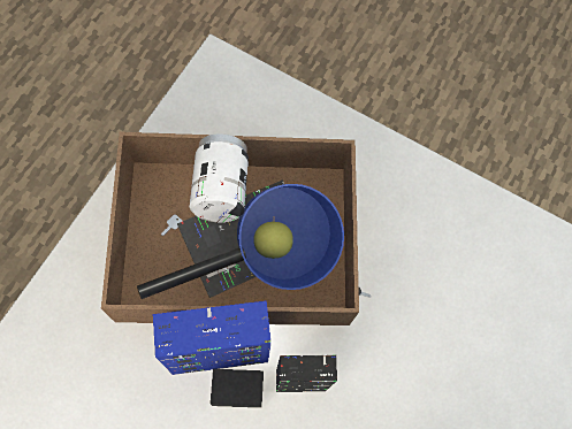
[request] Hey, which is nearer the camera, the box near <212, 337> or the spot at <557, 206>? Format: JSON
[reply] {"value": "box near <212, 337>"}
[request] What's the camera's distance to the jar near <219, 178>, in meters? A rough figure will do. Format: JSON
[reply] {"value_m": 1.1}
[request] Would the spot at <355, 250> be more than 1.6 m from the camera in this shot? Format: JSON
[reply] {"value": false}
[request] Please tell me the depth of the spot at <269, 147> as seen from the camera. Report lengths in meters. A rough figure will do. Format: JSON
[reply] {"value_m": 1.2}
